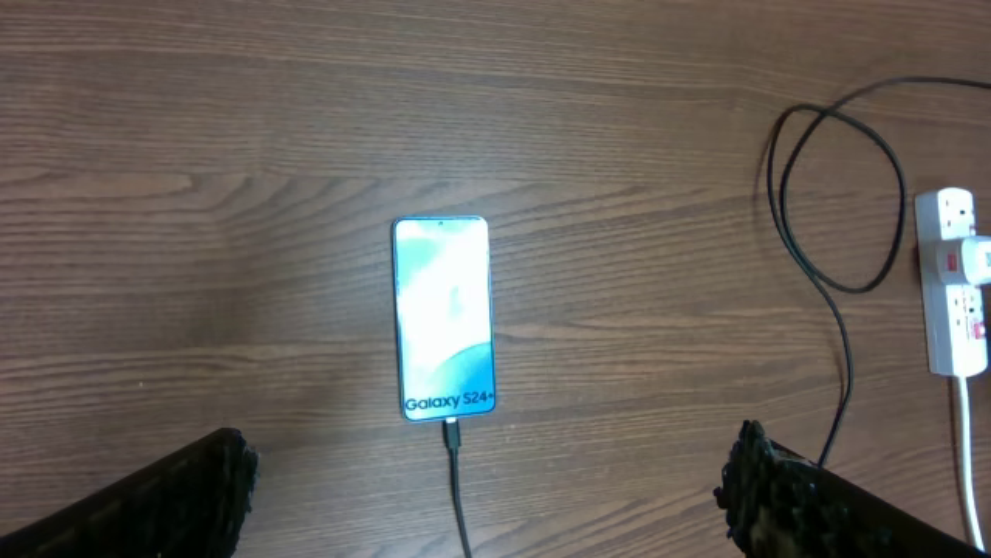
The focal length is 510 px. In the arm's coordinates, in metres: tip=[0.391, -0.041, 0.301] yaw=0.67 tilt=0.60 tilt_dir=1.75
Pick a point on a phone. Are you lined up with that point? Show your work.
Phone: at (438, 242)
Where the gripper would land if lowered straight down: (373, 346)
Offset right in the picture ≈ 0.048 m
Offset up in the picture ≈ 0.081 m
Picture right, in the arm's axes = (cos(yaw), sin(yaw)) = (cos(0.67), sin(0.67)) = (0.784, 0.621)
Picture up, in the arm's axes = (-sin(yaw), cos(yaw)) = (-0.621, 0.784)
Move = offset right × picture right + offset up × picture up = 0.048 × (0.784, 0.621) + 0.081 × (-0.621, 0.784) = (-0.013, 0.093) m
New position = tip + move = (0.391, -0.041) + (-0.013, 0.093) = (0.378, 0.052) m
Distance to move = √((-0.013)² + 0.093²) = 0.094 m
Lined up (within 0.02 m)? 0.094 ≥ 0.02, so no
